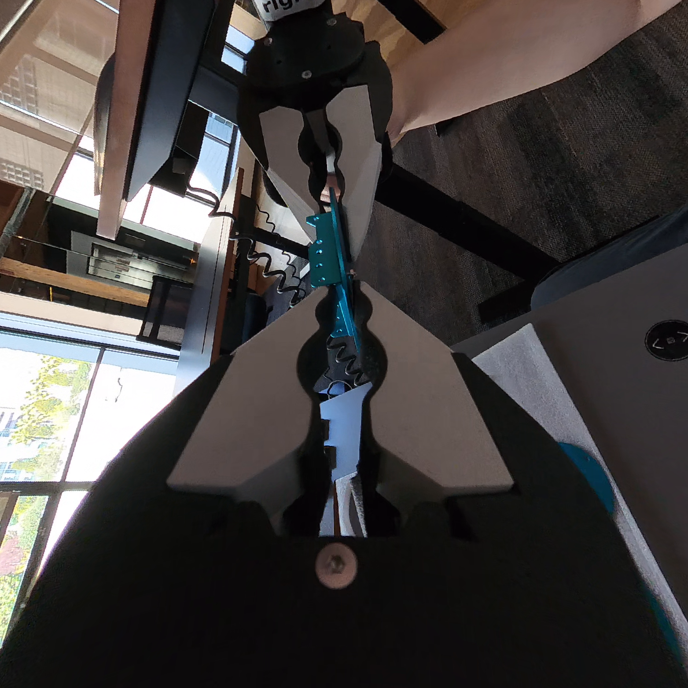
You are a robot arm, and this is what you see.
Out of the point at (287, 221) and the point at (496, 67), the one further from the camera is the point at (287, 221).
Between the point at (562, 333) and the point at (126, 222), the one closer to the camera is the point at (562, 333).
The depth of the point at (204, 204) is 4.434 m.
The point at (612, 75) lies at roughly 1.048 m from the camera.
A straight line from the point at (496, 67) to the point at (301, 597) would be 0.366 m long.
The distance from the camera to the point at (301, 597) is 0.050 m.
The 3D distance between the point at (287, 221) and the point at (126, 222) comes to 1.423 m.
